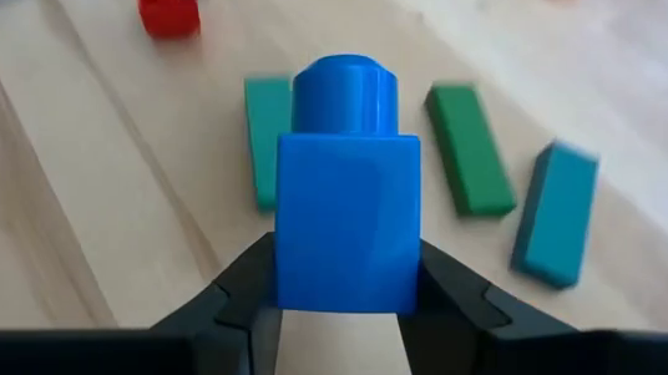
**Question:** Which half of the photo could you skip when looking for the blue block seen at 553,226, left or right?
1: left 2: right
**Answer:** 1

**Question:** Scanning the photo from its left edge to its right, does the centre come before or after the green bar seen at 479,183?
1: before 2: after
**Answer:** 1

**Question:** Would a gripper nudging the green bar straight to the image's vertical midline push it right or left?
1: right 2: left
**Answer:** 2

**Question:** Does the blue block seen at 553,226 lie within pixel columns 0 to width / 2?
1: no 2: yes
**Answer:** 1

